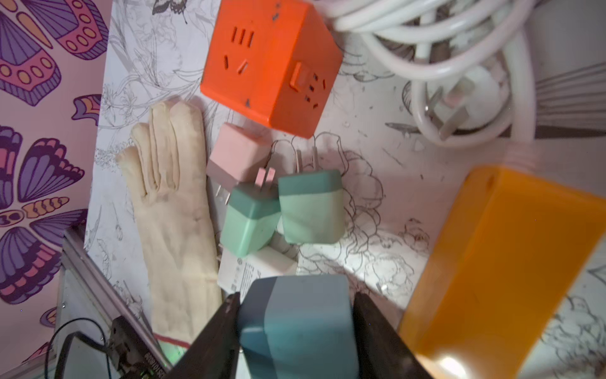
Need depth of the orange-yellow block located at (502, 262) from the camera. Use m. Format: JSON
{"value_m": 0.081}
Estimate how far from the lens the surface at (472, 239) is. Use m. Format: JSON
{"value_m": 0.085}
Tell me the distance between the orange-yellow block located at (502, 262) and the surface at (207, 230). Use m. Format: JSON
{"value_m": 0.207}
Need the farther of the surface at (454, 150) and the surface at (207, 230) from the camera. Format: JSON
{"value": "surface at (207, 230)"}
